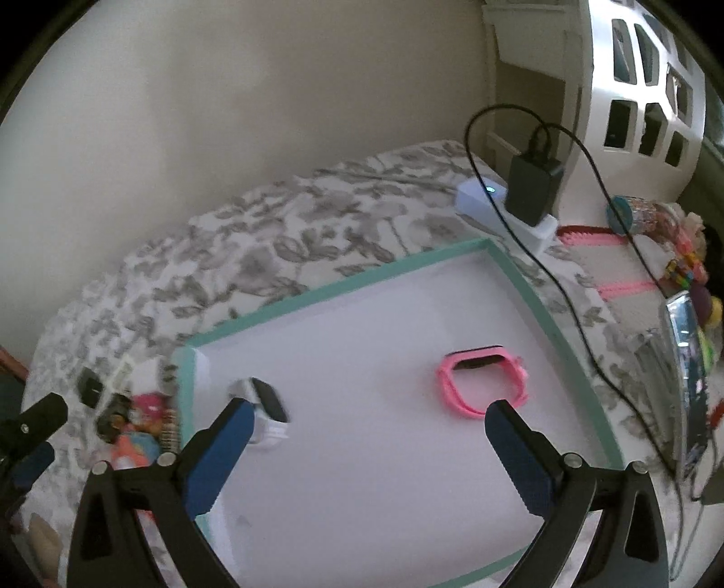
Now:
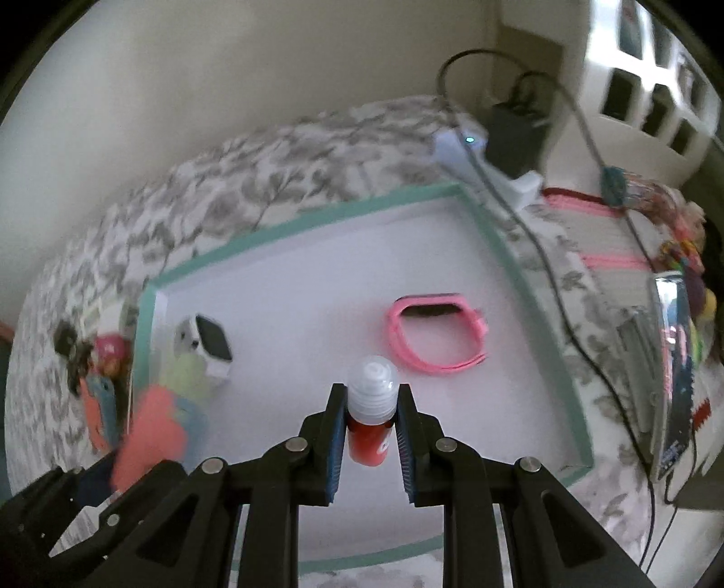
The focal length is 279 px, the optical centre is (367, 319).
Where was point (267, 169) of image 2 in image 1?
[296, 225]
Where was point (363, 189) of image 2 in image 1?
[396, 246]
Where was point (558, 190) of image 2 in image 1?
[571, 227]
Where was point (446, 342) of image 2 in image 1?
[491, 389]
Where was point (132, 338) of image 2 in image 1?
[171, 395]
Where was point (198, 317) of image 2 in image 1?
[253, 380]
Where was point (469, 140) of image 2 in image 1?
[490, 190]
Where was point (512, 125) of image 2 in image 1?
[532, 176]
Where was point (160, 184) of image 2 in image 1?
[182, 236]
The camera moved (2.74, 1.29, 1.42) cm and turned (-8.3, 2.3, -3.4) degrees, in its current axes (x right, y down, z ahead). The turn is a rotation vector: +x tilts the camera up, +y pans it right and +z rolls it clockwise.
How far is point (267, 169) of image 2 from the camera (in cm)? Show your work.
Match in image 1: (296, 225)
Lens distortion: too large to triangulate
Depth by eye ≈ 28.4 cm
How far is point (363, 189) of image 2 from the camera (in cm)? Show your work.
Match in image 1: (396, 246)
Lens distortion: too large to triangulate
Depth by eye ≈ 24.8 cm
